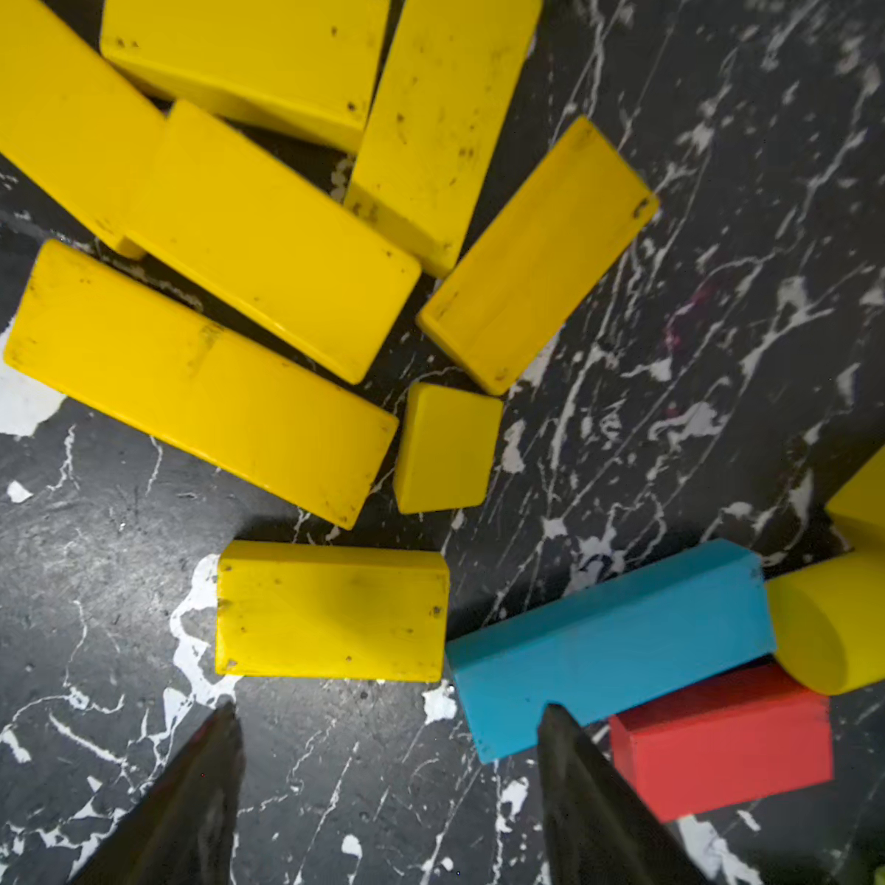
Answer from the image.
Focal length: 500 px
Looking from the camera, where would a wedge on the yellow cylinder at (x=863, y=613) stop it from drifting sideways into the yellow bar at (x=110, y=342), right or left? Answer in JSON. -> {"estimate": "left"}
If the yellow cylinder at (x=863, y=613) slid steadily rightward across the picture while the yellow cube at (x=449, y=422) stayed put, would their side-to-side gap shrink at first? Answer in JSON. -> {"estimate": "no"}
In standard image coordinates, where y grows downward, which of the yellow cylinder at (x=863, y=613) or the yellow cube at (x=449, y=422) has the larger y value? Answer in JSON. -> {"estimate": "the yellow cylinder"}
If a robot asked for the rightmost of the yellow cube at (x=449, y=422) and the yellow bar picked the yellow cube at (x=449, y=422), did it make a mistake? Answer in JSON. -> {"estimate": "no"}
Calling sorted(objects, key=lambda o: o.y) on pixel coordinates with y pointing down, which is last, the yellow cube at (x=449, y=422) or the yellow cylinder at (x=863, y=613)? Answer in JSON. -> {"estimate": "the yellow cylinder"}
